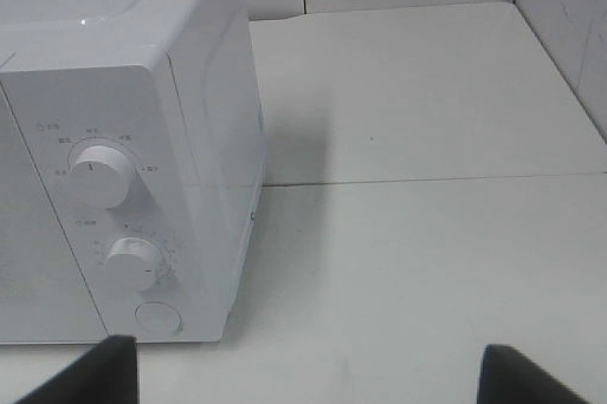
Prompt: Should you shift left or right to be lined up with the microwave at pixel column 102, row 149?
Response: left

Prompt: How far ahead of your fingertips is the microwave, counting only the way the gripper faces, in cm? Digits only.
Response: 25.9

